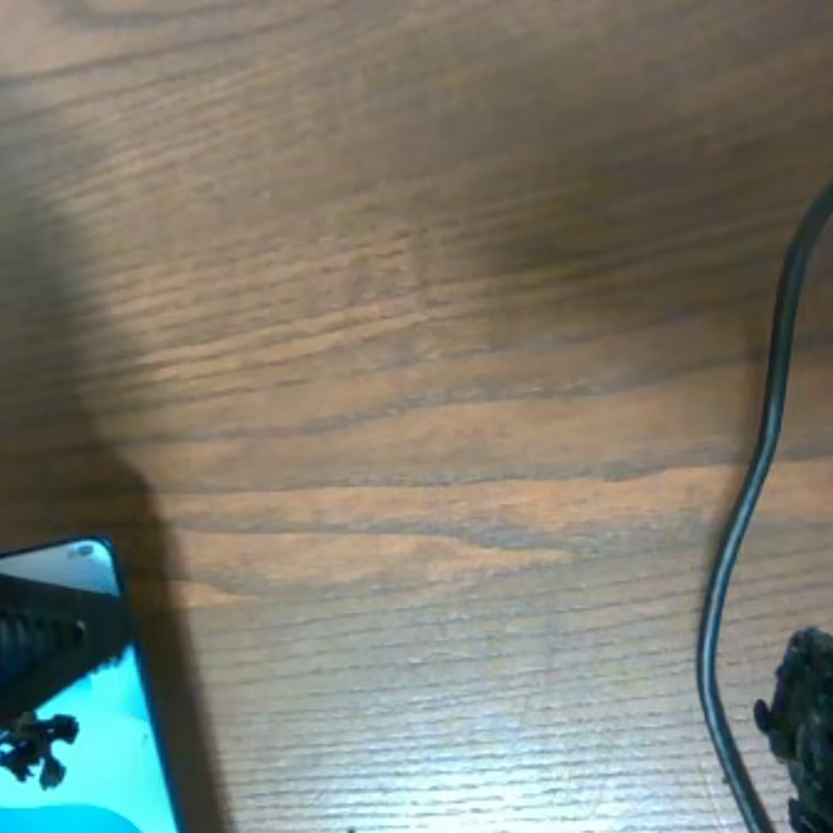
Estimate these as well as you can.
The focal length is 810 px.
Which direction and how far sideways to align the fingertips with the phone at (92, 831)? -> Left: 7.9 cm.
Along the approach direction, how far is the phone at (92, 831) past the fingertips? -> Around 10.5 cm.
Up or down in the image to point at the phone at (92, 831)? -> Down.
